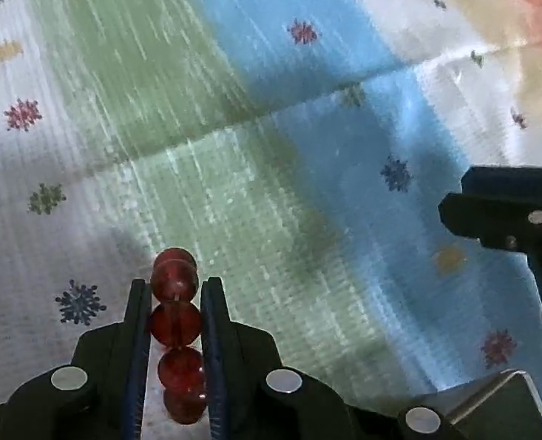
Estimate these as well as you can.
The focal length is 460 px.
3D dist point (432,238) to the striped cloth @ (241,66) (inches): 6.1
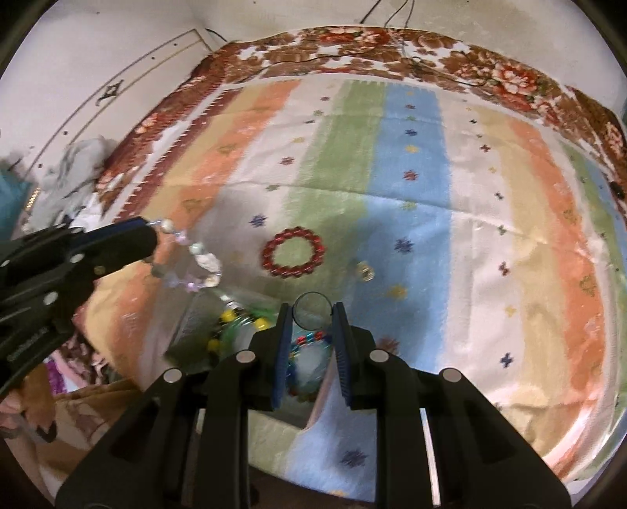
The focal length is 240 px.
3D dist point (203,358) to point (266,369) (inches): 7.7
